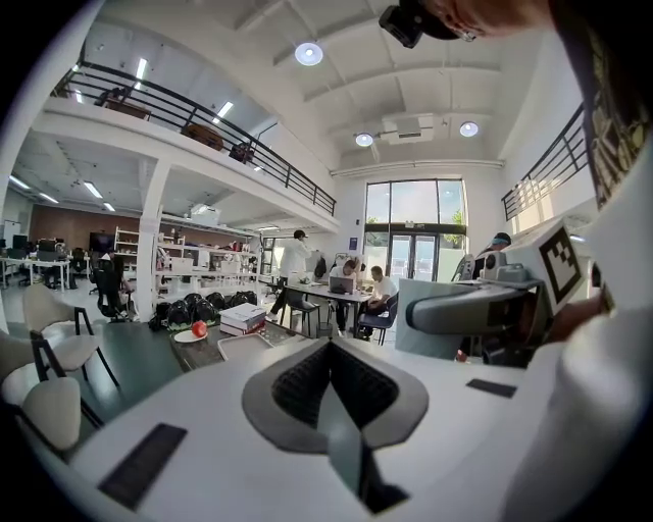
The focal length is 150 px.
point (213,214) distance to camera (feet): 7
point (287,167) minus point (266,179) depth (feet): 3
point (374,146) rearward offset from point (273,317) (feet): 5
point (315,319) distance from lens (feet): 9
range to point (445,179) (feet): 14
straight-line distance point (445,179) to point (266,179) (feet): 18
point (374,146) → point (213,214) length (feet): 16
